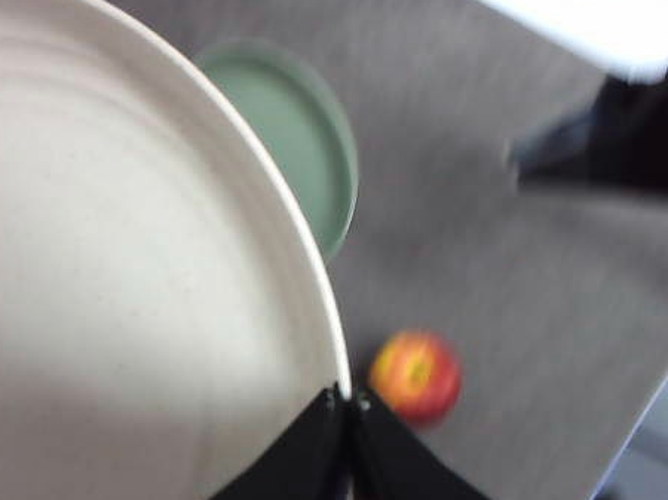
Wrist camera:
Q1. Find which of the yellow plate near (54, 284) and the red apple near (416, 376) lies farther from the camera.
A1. The red apple

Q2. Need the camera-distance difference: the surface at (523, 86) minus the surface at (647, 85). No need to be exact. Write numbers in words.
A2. Nineteen inches

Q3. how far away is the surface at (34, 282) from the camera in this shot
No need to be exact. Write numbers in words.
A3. Seven inches

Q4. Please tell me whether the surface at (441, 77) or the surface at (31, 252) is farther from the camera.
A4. The surface at (441, 77)

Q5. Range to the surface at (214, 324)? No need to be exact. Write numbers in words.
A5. Six inches

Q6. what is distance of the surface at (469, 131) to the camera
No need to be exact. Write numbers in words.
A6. Thirty inches

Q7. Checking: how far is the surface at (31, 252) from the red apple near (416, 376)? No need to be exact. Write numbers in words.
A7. Fourteen inches

